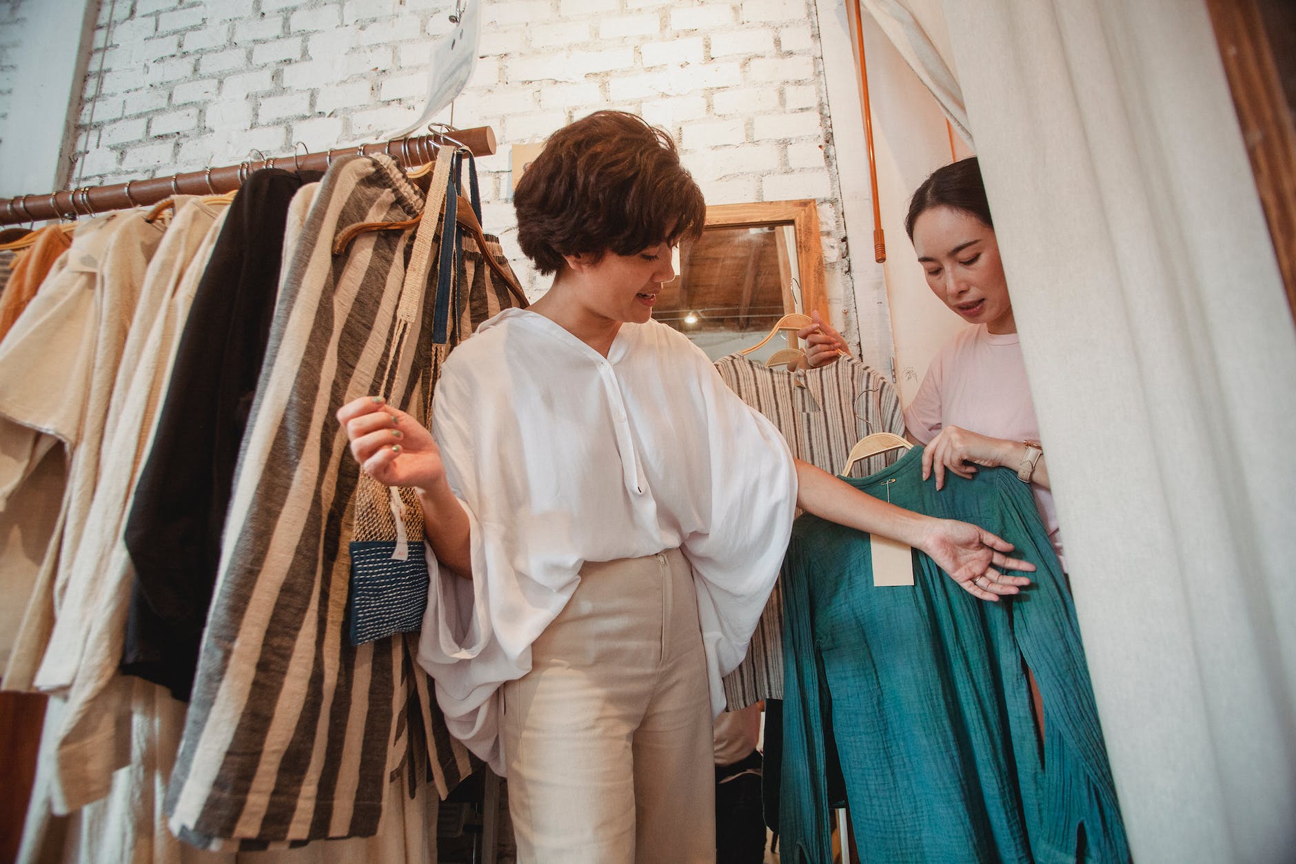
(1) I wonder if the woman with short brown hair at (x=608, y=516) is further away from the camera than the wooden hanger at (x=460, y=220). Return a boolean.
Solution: false
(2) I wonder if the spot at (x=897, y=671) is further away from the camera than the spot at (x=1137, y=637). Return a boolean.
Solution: true
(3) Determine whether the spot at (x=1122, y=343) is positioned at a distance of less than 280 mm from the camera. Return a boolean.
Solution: false
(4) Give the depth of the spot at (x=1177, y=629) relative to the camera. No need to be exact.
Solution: About 631 mm.
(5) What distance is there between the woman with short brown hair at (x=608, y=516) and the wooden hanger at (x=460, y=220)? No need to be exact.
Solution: It's about 528 mm.
